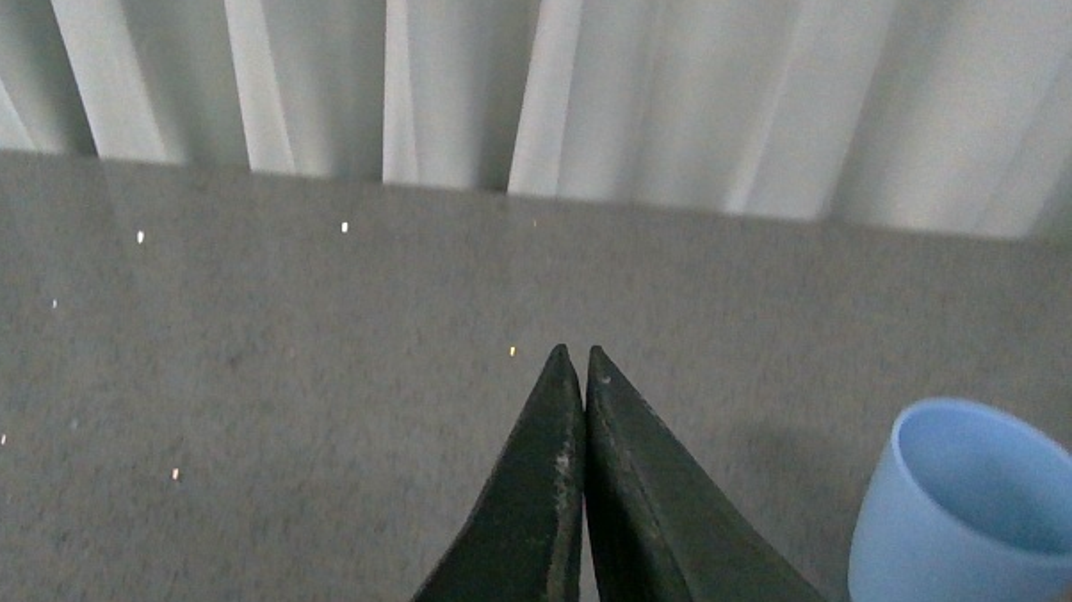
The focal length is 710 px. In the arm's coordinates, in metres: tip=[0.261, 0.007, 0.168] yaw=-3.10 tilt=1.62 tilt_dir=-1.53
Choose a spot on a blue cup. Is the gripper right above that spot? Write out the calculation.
Blue cup: pixel (962, 533)
Going straight down, the gripper lands: below the picture
Gap right in the picture ≈ 0.175 m
Gap up in the picture ≈ 0.107 m
Picture right, in the arm's axes = (cos(yaw), sin(yaw)) = (cos(-3.10), sin(-3.10)) = (-0.999, -0.042)
Picture up, in the arm's axes = (-sin(yaw), cos(yaw)) = (0.042, -0.999)
Move = gap right × picture right + gap up × picture up = 0.175 × (-0.999, -0.042) + 0.107 × (0.042, -0.999) = (-0.170, -0.114) m
New position = tip + move = (0.261, 0.007) + (-0.170, -0.114) = (0.091, -0.107) m
Distance to move = √((-0.170)² + (-0.114)²) = 0.205 m
Lined up (within 0.02 m)? 0.205 ≥ 0.02, so no
